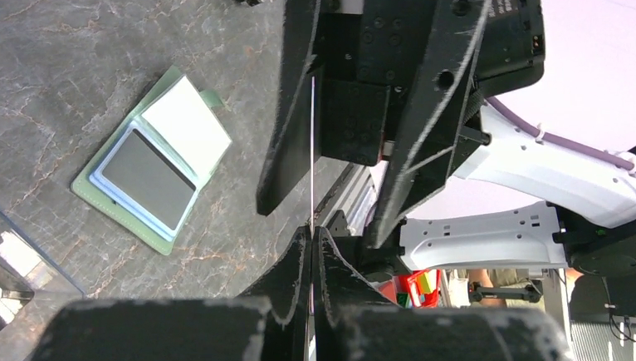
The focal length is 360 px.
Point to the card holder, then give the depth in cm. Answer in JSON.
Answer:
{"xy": [154, 166], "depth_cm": 32.6}

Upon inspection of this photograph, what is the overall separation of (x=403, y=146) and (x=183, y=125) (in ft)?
0.893

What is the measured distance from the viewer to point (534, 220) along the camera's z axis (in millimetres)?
425

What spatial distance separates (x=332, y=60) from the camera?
0.691 ft

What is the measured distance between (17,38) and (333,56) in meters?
0.227

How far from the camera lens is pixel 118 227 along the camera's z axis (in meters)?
0.300

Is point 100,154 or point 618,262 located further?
point 618,262

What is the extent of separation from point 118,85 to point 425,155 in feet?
0.911

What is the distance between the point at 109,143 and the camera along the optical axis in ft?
0.983

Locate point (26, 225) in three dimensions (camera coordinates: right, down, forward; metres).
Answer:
(-0.200, 0.031, 0.243)

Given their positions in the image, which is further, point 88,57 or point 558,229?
point 558,229

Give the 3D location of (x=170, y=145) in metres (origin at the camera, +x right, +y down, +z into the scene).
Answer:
(-0.142, -0.034, 0.346)

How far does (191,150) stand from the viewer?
36.9 centimetres

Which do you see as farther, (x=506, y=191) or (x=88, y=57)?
(x=506, y=191)

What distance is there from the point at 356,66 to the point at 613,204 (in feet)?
0.993

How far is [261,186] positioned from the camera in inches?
6.63

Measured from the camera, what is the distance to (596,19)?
2.596 feet

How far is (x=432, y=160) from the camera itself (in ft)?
0.649
